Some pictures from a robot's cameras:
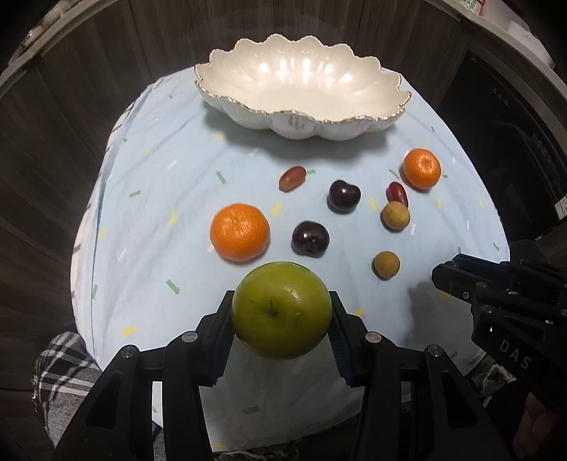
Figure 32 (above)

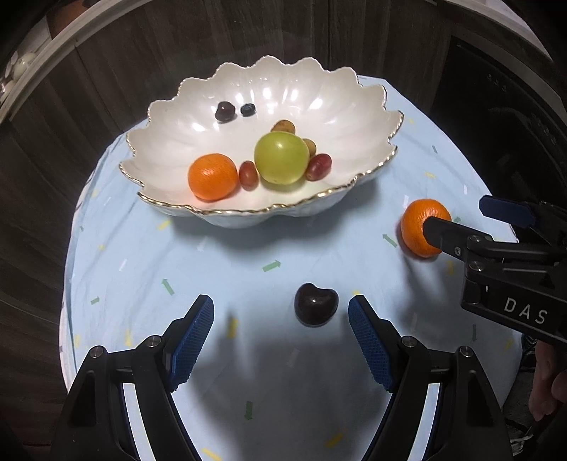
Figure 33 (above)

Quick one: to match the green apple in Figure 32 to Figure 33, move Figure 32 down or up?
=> Up.
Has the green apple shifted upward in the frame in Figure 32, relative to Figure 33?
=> No.
